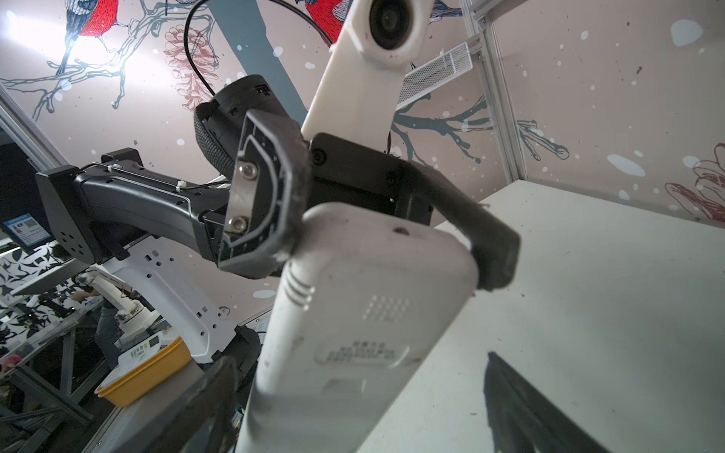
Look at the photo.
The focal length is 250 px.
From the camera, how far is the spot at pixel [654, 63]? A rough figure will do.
379 millimetres.
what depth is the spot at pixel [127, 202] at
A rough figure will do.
264 millimetres.
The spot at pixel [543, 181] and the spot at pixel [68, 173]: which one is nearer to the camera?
The spot at pixel [68, 173].
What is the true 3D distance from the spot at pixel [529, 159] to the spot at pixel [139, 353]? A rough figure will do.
1181 millimetres.
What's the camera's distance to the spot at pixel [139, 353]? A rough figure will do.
700 millimetres.
